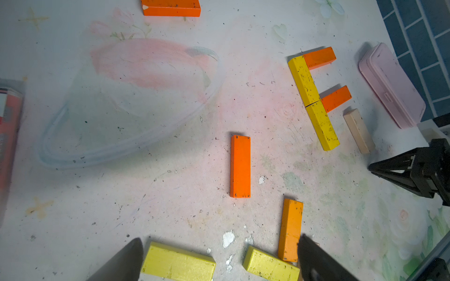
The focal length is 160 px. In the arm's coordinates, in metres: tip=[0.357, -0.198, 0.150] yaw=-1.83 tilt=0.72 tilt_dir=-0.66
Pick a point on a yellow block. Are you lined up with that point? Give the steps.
Yellow block: at (171, 262)
Going straight down, the gripper lands at: (189, 204)
Offset right in the image ≈ -0.022 m
Offset up in the image ≈ -0.062 m
Image right, in the arm's axes = (cos(yaw), sin(yaw)) = (cos(-1.83), sin(-1.83)) = (-0.256, -0.967)
Image up, in the arm's axes = (-sin(yaw), cos(yaw)) = (0.967, -0.256)
Move = offset right * image right + offset up * image up = -0.022 * (-0.256, -0.967) + (-0.062) * (0.967, -0.256) = (-0.054, 0.037) m
New position = tip + move = (0.357, -0.198) + (-0.054, 0.037) = (0.303, -0.161) m
Distance to move = sqrt((-0.054)^2 + 0.037^2) = 0.065 m
Lined up (within 0.02 m)? 0.065 >= 0.02, so no
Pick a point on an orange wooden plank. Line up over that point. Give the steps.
Orange wooden plank: at (341, 96)
Going straight down, the gripper lands at: (189, 204)
Offset right in the image ≈ 0.301 m
Offset up in the image ≈ 0.189 m
Image right, in the arm's axes = (cos(yaw), sin(yaw)) = (cos(-1.83), sin(-1.83)) = (-0.256, -0.967)
Image up, in the arm's axes = (-sin(yaw), cos(yaw)) = (0.967, -0.256)
Move = offset right * image right + offset up * image up = 0.301 * (-0.256, -0.967) + 0.189 * (0.967, -0.256) = (0.106, -0.339) m
New position = tip + move = (0.357, -0.198) + (0.106, -0.339) = (0.463, -0.537) m
Distance to move = sqrt(0.106^2 + (-0.339)^2) = 0.355 m
Lined up before the move (within 0.02 m)? 0.355 >= 0.02, so no
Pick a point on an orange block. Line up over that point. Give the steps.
Orange block: at (239, 170)
Going straight down, the gripper lands at: (189, 204)
Offset right in the image ≈ 0.071 m
Offset up in the image ≈ 0.045 m
Image right, in the arm's axes = (cos(yaw), sin(yaw)) = (cos(-1.83), sin(-1.83)) = (-0.256, -0.967)
Image up, in the arm's axes = (-sin(yaw), cos(yaw)) = (0.967, -0.256)
Move = offset right * image right + offset up * image up = 0.071 * (-0.256, -0.967) + 0.045 * (0.967, -0.256) = (0.025, -0.080) m
New position = tip + move = (0.357, -0.198) + (0.025, -0.080) = (0.382, -0.278) m
Distance to move = sqrt(0.025^2 + (-0.080)^2) = 0.084 m
Lined up before the move (within 0.02 m)? 0.084 >= 0.02, so no
